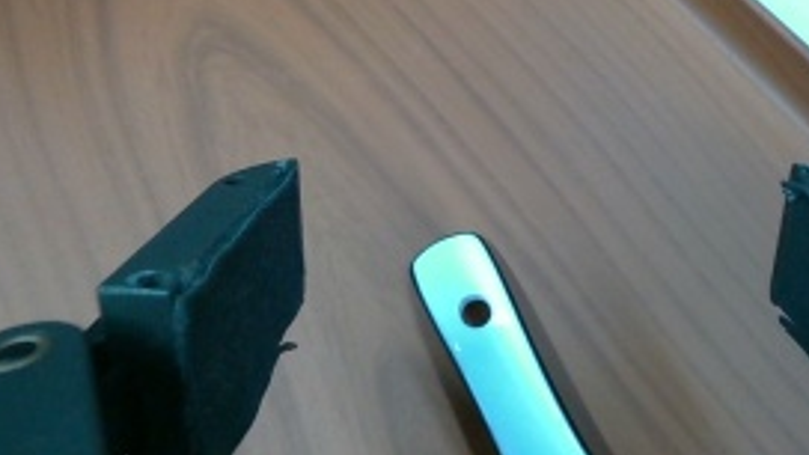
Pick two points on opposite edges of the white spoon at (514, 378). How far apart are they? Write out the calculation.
Actual span ≈ 1.4 cm
Edges: (474, 399), (540, 366)
Span in pixels = √((540 - 474)² + (399 - 366)²) = 74 px
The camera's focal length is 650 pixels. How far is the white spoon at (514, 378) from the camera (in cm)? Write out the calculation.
Distance from the camera = focal length · actual span / span in pixels = 650 · 1.4 / 74 = 12.3 cm
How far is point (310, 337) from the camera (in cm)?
13.7
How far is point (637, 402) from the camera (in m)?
0.128
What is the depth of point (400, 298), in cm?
14.0
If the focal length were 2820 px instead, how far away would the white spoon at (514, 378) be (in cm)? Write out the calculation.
Distance from the camera = focal length · actual span / span in pixels = 2820 · 1.4 / 74 = 53.4 cm
